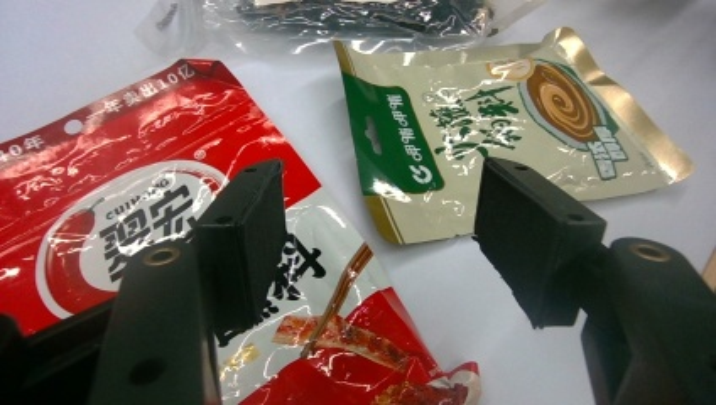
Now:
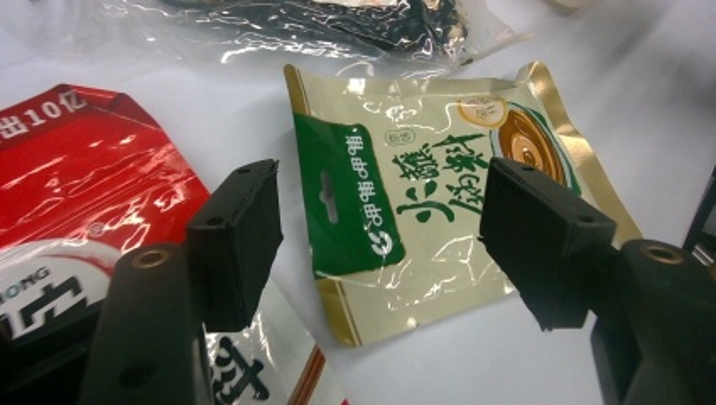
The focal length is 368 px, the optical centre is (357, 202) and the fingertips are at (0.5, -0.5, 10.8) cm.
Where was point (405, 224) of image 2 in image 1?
[442, 161]
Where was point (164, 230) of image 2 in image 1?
[249, 157]
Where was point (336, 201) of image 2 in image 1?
[379, 138]
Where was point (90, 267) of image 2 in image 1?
[195, 179]
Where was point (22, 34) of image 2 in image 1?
[154, 48]
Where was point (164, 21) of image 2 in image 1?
[245, 28]
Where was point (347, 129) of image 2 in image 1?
[388, 90]
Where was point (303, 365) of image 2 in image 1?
[353, 253]
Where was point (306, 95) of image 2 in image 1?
[353, 65]
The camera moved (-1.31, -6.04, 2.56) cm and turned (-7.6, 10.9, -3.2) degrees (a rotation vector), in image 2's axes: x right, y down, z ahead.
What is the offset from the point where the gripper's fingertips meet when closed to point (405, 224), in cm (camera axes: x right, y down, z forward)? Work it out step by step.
In image 1: (442, 161)
Lens distortion: small
Corrected for the turn = (442, 161) rotated by (7.6, -10.9, 3.2) degrees = (375, 115)
Parallax in y = 115 - 224 = -109 px
Pixels from centre = 115 - 202 = -87 px
Depth = (focal length * move down - pixels from centre * move ahead) / parallax = (368 * (-6.04) - (-87) * 2.56) / (-109) = (-2222.72 - (-222.72)) / (-109) = -2000 / (-109) = 18.3 cm
Right of the camera = (x - centre x) * depth / focal length = (405 - 357) * 18.3 / 368 = 2.4 cm
Down from the camera = (y - centre y) * depth / focal length = (224 - 202) * 18.3 / 368 = 1.1 cm
From the fingertips = (right, down, depth) - fingertips = (2.4, 1.1, 18.3) - (0.5, -0.5, 10.8) = (1.9, 1.6, 7.5) cm
Between the fingers? no
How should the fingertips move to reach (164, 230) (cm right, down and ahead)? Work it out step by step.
In image 1: (249, 157)
Lens distortion: small
Corrected for the turn = (249, 157) rotated by (7.6, -10.9, 3.2) degrees = (167, 92)
Parallax in y = 92 - 230 = -138 px
Pixels from centre = 92 - 202 = -110 px
Depth = (focal length * move down - pixels from centre * move ahead) / parallax = (368 * (-6.04) - (-110) * 2.56) / (-138) = (-2222.72 - (-281.6)) / (-138) = -1941.12 / (-138) = 14.1 cm
Right of the camera = (x - centre x) * depth / focal length = (164 - 357) * 14.1 / 368 = -7.4 cm
Down from the camera = (y - centre y) * depth / focal length = (230 - 202) * 14.1 / 368 = 1.1 cm
From the fingertips = (right, down, depth) - fingertips = (-7.4, 1.1, 14.1) - (0.5, -0.5, 10.8) = (-7.9, 1.6, 3.3) cm
Between the fingers? no
